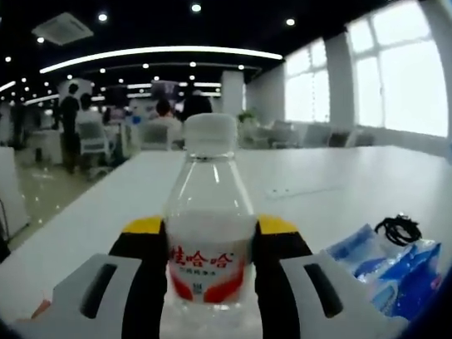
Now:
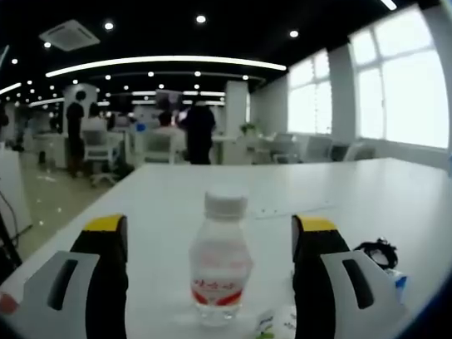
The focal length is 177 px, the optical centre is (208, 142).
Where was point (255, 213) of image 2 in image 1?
[262, 195]
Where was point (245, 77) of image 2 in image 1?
[241, 67]
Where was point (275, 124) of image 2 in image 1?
[272, 113]
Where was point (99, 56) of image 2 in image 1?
[93, 49]
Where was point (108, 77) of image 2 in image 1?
[103, 71]
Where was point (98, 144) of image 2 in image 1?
[94, 136]
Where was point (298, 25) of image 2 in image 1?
[295, 14]
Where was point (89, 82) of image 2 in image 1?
[83, 77]
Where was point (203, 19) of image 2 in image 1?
[198, 8]
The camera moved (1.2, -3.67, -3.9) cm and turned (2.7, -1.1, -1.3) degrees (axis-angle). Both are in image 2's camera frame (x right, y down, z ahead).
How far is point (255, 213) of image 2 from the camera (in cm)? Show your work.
Match in image 1: (262, 195)
Lens distortion: too large to triangulate
Depth: about 42.9 cm
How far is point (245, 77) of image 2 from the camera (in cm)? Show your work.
Match in image 1: (241, 67)
Lens distortion: too large to triangulate
Depth: about 552.5 cm
